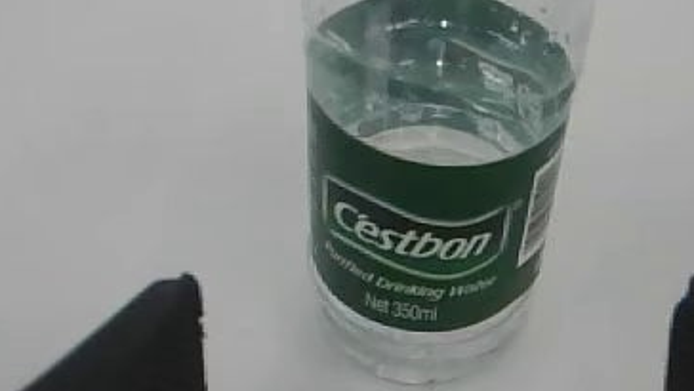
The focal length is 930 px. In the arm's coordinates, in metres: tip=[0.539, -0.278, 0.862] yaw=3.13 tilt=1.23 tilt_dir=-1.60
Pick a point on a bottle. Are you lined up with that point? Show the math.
Bottle: pixel (412, 243)
Spot straight below the gripper: below the image
Error right in the image ≈ 0.000 m
Error up in the image ≈ 0.051 m
Image right, in the arm's axes = (cos(yaw), sin(yaw)) = (cos(3.13), sin(3.13)) = (-1.000, 0.012)
Image up, in the arm's axes = (-sin(yaw), cos(yaw)) = (-0.012, -1.000)
Move = error right × image right + error up × image up = 0.000 × (-1.000, 0.012) + 0.051 × (-0.012, -1.000) = (-0.001, -0.051) m
Goal = tip + move = (0.539, -0.278) + (-0.001, -0.051) = (0.538, -0.329) m
Length of the move = √((-0.001)² + (-0.051)²) = 0.051 m
Lined up (within 0.02 m)? 0.051 ≥ 0.02, so no
